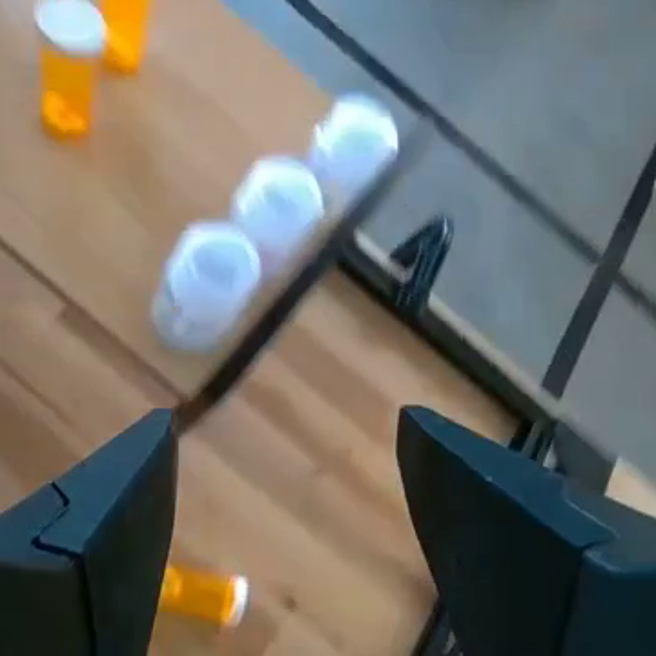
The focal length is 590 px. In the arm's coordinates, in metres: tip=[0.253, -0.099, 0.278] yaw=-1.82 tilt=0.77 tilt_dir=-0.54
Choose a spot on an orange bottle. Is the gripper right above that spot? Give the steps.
Orange bottle: pixel (130, 37)
Going straight down, the gripper lands at: (132, 519)
Error right in the image ≈ -0.035 m
Error up in the image ≈ 0.211 m
Image right, in the arm's axes = (cos(yaw), sin(yaw)) = (cos(-1.82), sin(-1.82)) = (-0.247, -0.969)
Image up, in the arm's axes = (-sin(yaw), cos(yaw)) = (0.969, -0.247)
Move = error right × image right + error up × image up = -0.035 × (-0.247, -0.969) + 0.211 × (0.969, -0.247) = (0.213, -0.018) m
Goal = tip + move = (0.253, -0.099) + (0.213, -0.018) = (0.466, -0.117) m
Distance to move = √(0.213² + (-0.018)²) = 0.214 m
Lined up (within 0.02 m)? 0.214 ≥ 0.02, so no
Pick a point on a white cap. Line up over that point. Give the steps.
White cap: pixel (66, 35)
Going straight down, the gripper lands at: (132, 519)
Error right in the image ≈ -0.060 m
Error up in the image ≈ 0.164 m
Image right, in the arm's axes = (cos(yaw), sin(yaw)) = (cos(-1.82), sin(-1.82)) = (-0.247, -0.969)
Image up, in the arm's axes = (-sin(yaw), cos(yaw)) = (0.969, -0.247)
Move = error right × image right + error up × image up = -0.060 × (-0.247, -0.969) + 0.164 × (0.969, -0.247) = (0.174, 0.018) m
Goal = tip + move = (0.253, -0.099) + (0.174, 0.018) = (0.427, -0.081) m
Distance to move = √(0.174² + 0.018²) = 0.175 m
Already lined up (within 0.02 m)? 0.175 ≥ 0.02, so no
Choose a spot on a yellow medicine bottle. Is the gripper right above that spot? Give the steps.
Yellow medicine bottle: pixel (61, 110)
Going straight down, the gripper lands at: (132, 519)
Error right in the image ≈ -0.062 m
Error up in the image ≈ 0.163 m
Image right, in the arm's axes = (cos(yaw), sin(yaw)) = (cos(-1.82), sin(-1.82)) = (-0.247, -0.969)
Image up, in the arm's axes = (-sin(yaw), cos(yaw)) = (0.969, -0.247)
Move = error right × image right + error up × image up = -0.062 × (-0.247, -0.969) + 0.163 × (0.969, -0.247) = (0.173, 0.020) m
Goal = tip + move = (0.253, -0.099) + (0.173, 0.020) = (0.426, -0.079) m
Distance to move = √(0.173² + 0.020²) = 0.174 m
Lined up (within 0.02 m)? 0.174 ≥ 0.02, so no
